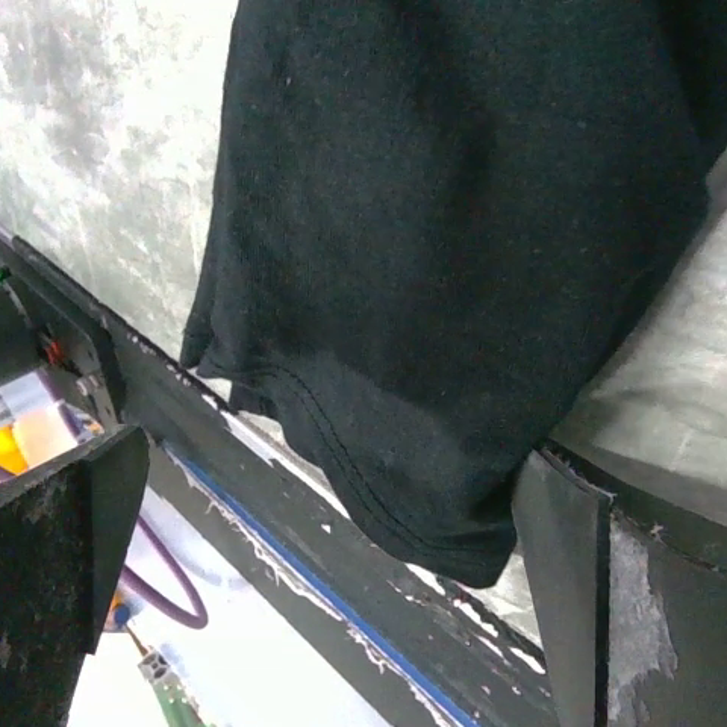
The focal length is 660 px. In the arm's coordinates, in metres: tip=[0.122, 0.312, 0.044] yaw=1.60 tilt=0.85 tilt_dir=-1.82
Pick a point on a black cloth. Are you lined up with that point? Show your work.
Black cloth: at (473, 143)
Where the gripper would land if lowered vertically: (377, 412)
Offset right in the picture ≈ 0.017 m
Offset up in the picture ≈ 0.069 m
Picture right, in the arm's axes = (cos(yaw), sin(yaw)) = (cos(1.60), sin(1.60)) = (-0.029, 1.000)
Picture up, in the arm's axes = (-sin(yaw), cos(yaw)) = (-1.000, -0.029)
Move = offset right × picture right + offset up × picture up = 0.017 × (-0.029, 1.000) + 0.069 × (-1.000, -0.029) = (-0.069, 0.015) m
Target = tip + move = (0.122, 0.312) + (-0.069, 0.015) = (0.053, 0.327) m
Length of the move = √((-0.069)² + 0.015²) = 0.071 m
Lined up (within 0.02 m)? 0.071 ≥ 0.02, so no
